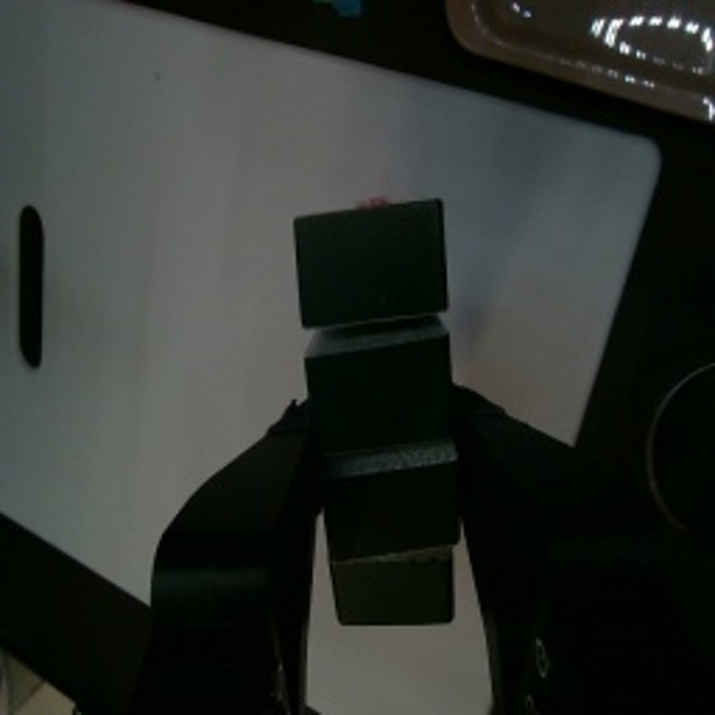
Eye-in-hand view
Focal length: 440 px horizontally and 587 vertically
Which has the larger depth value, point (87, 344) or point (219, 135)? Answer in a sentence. Point (87, 344) is more distant.
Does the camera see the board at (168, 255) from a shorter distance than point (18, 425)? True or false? true
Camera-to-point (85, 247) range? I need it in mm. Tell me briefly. About 291 mm from the camera.
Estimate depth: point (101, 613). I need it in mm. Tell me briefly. About 333 mm.
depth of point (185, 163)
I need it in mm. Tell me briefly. 256 mm.
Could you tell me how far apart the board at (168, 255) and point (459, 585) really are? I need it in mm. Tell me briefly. approx 225 mm
